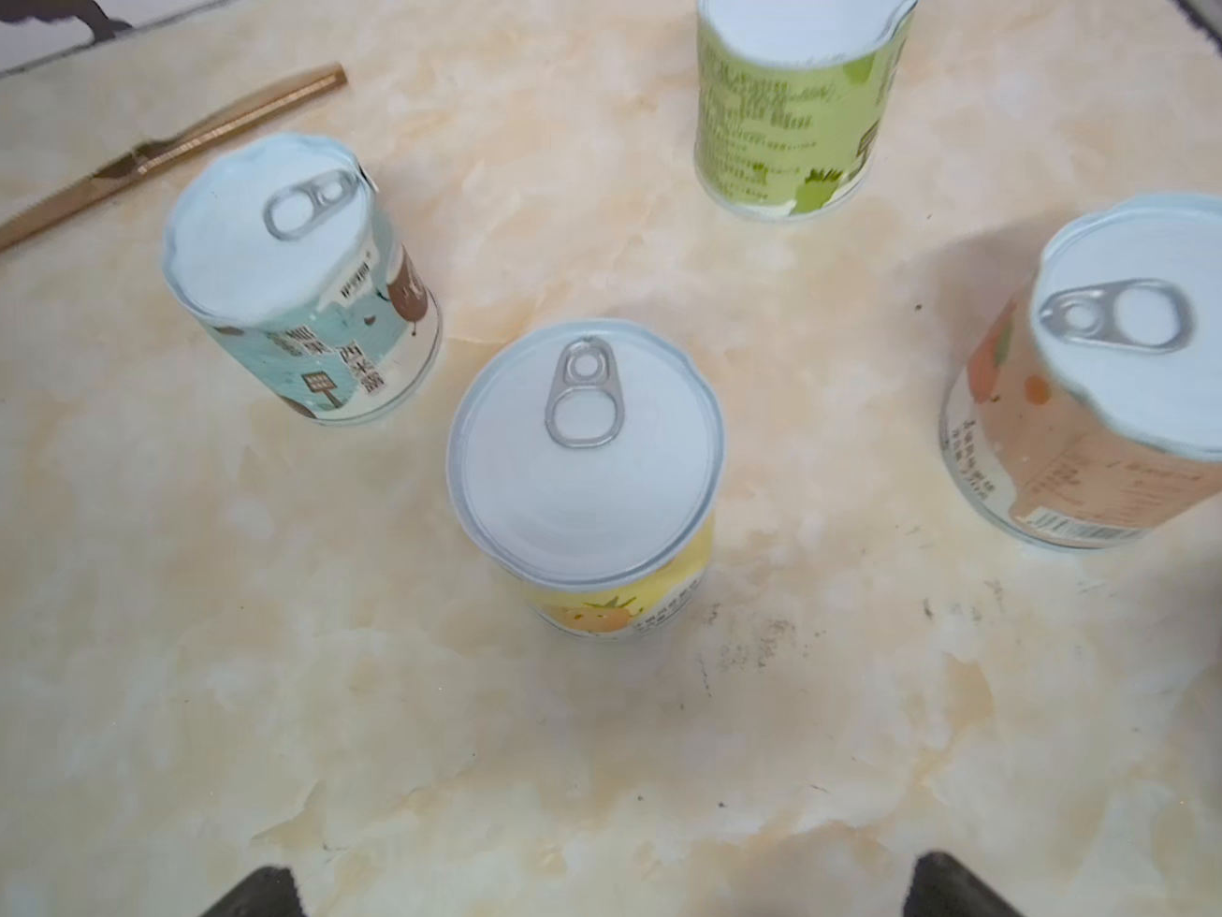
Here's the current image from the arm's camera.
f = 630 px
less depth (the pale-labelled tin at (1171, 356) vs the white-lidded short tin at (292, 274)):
pale-labelled tin
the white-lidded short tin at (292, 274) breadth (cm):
6.7
